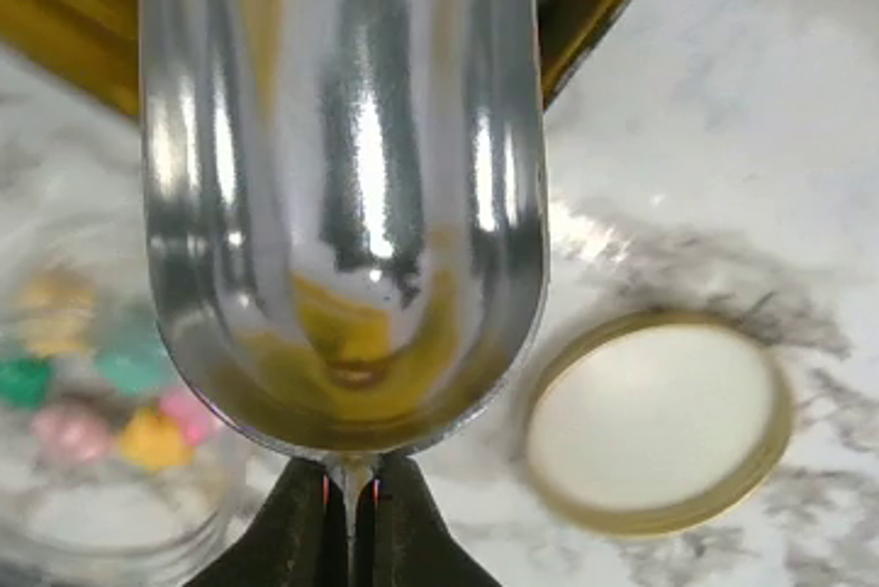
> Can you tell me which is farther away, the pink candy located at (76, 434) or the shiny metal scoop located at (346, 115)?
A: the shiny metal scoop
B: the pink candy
B
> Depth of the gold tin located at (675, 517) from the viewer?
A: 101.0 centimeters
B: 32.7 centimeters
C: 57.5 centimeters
B
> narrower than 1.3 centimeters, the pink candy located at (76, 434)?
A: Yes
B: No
B
